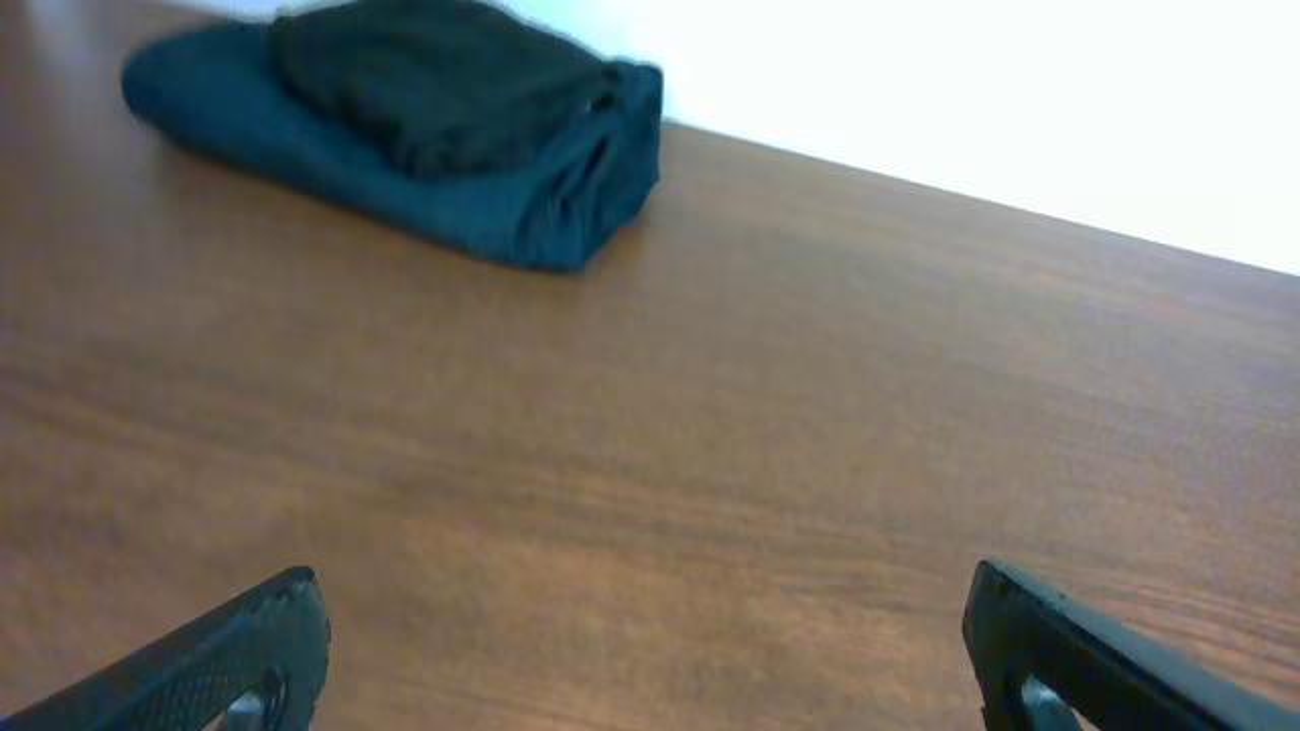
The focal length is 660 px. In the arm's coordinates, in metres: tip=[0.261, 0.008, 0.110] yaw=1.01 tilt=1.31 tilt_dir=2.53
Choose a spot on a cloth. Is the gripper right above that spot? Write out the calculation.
Cloth: pixel (449, 80)
Going straight down, the gripper lands: below the image
Error right in the image ≈ -0.107 m
Error up in the image ≈ 0.340 m
Image right, in the arm's axes = (cos(yaw), sin(yaw)) = (cos(1.01), sin(1.01)) = (0.532, 0.847)
Image up, in the arm's axes = (-sin(yaw), cos(yaw)) = (-0.847, 0.532)
Move = error right × image right + error up × image up = -0.107 × (0.532, 0.847) + 0.340 × (-0.847, 0.532) = (-0.345, 0.090) m
Target = tip + move = (0.261, 0.008) + (-0.345, 0.090) = (-0.084, 0.098) m
Length of the move = √((-0.345)² + 0.090²) = 0.357 m
Lined up (within 0.02 m)? 0.357 ≥ 0.02, so no
